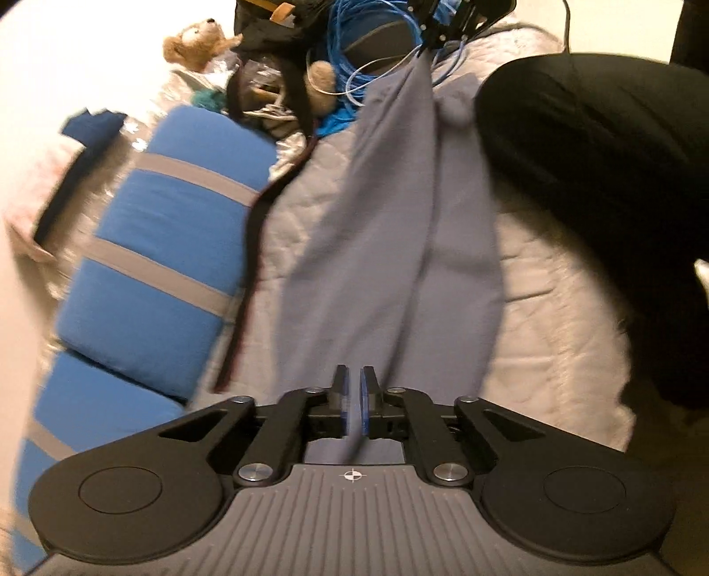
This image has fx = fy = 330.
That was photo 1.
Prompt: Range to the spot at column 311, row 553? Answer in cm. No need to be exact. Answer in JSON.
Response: {"answer_cm": 4}

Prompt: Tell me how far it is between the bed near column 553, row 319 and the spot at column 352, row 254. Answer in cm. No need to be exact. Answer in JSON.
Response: {"answer_cm": 21}

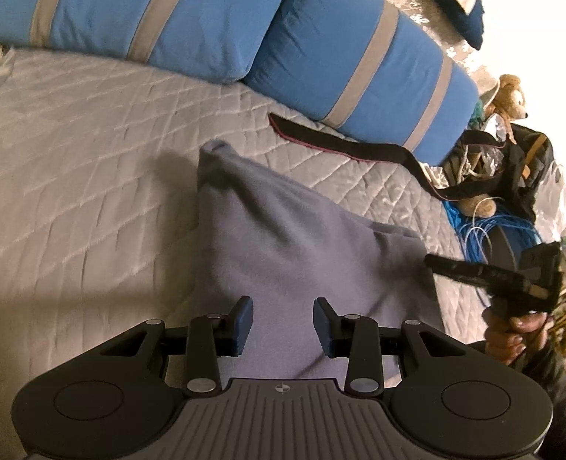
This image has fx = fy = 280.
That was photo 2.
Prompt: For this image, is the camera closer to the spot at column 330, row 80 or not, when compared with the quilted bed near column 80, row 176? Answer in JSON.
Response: {"answer": false}

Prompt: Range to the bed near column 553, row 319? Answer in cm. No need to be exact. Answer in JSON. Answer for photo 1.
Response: {"answer_cm": 20}

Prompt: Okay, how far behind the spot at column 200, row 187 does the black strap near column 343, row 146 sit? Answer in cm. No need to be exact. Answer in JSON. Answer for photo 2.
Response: {"answer_cm": 29}

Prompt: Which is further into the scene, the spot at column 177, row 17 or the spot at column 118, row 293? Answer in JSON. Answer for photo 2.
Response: {"answer": "spot at column 177, row 17"}

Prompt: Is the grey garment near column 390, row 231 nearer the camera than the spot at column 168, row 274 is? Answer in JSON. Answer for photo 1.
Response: {"answer": true}

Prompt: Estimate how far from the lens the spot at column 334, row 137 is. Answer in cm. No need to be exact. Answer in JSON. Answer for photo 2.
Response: {"answer_cm": 53}

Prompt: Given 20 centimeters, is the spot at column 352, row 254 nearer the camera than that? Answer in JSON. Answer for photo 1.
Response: {"answer": false}

